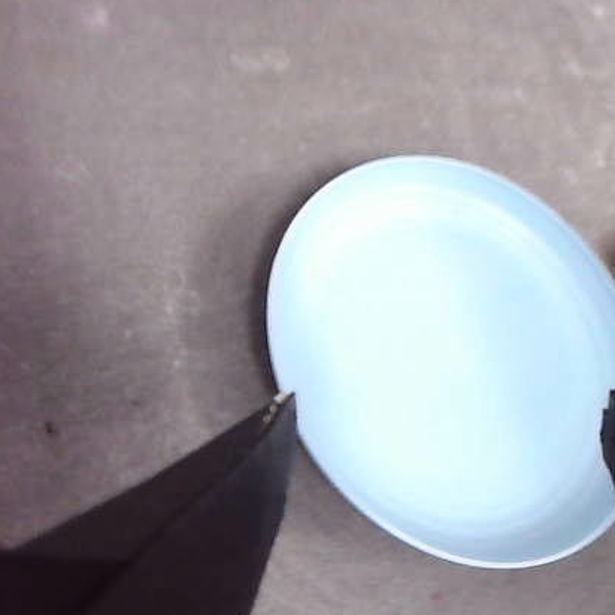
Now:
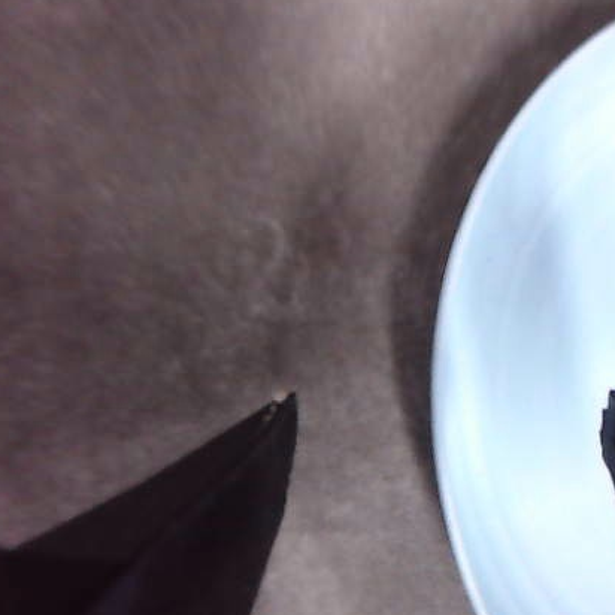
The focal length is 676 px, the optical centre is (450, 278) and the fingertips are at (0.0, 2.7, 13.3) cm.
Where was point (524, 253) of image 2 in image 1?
[311, 287]
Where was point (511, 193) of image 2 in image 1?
[300, 254]
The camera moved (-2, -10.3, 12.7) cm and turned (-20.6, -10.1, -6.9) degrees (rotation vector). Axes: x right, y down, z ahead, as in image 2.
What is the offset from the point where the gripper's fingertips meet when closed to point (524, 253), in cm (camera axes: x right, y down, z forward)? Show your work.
Match in image 1: (311, 287)
Lens distortion: small
Without the rotation = (311, 287) rotated by (20.6, 10.1, 6.9) degrees = (443, 26)
Shift in y = 26 - 253 = -227 px
Pixels from centre = 26 - 278 = -252 px
Depth = (focal length * move down - pixels from centre * move ahead) / shift = (676 * (-10.3) - (-252) * 12.7) / (-227) = (-6962.8 - (-3200.4)) / (-227) = -3762.4 / (-227) = 16.6 cm
Right of the camera = (x - centre x) * depth / focal length = (524 - 450) * 16.6 / 676 = 1.8 cm
Down from the camera = (y - centre y) * depth / focal length = (253 - 278) * 16.6 / 676 = -0.6 cm
From the fingertips = (right, down, depth) - fingertips = (1.8, -0.6, 16.6) - (0.0, 2.7, 13.3) = (1.8, -3.3, 3.3) cm
If I closed now, would that point be between the fingertips? no
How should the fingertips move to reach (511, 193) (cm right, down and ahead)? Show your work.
Match in image 1: (300, 254)
Lens distortion: small
Without the rotation = (300, 254) rotated by (20.6, 10.1, 6.9) degrees = (435, -12)
Shift in y = -12 - 193 = -205 px
Pixels from centre = -12 - 278 = -290 px
Depth = (focal length * move down - pixels from centre * move ahead) / shift = (676 * (-10.3) - (-290) * 12.7) / (-205) = (-6962.8 - (-3683)) / (-205) = -3279.8 / (-205) = 16.0 cm
Right of the camera = (x - centre x) * depth / focal length = (511 - 450) * 16.0 / 676 = 1.4 cm
Down from the camera = (y - centre y) * depth / focal length = (193 - 278) * 16.0 / 676 = -2.0 cm
From the fingertips = (right, down, depth) - fingertips = (1.4, -2.0, 16.0) - (0.0, 2.7, 13.3) = (1.4, -4.7, 2.7) cm
If I closed now, would that point be between the fingertips? no
